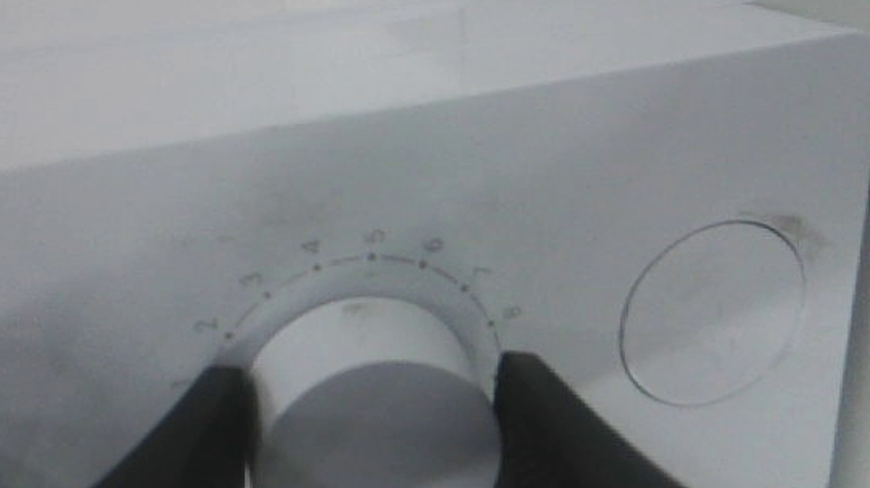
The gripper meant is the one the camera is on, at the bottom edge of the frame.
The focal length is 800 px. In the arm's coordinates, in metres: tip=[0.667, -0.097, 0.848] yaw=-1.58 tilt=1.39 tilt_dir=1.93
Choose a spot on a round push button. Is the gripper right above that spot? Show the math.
Round push button: pixel (709, 313)
Going straight down, the gripper lands at: (388, 482)
Offset right in the picture ≈ -0.018 m (measured parallel to the ground, though from here the point appears right of the landing spot)
Offset up in the picture ≈ 0.004 m
Picture right, in the arm's axes = (cos(yaw), sin(yaw)) = (cos(-1.58), sin(-1.58)) = (-0.009, -1.000)
Picture up, in the arm's axes = (-sin(yaw), cos(yaw)) = (1.000, -0.009)
Move = offset right × picture right + offset up × picture up = -0.018 × (-0.009, -1.000) + 0.004 × (1.000, -0.009) = (0.004, 0.018) m
Goal = tip + move = (0.667, -0.097) + (0.004, 0.018) = (0.671, -0.079) m
Distance to move = √(0.004² + 0.018²) = 0.018 m
Lined up (within 0.02 m)? 0.018 < 0.02, so yes
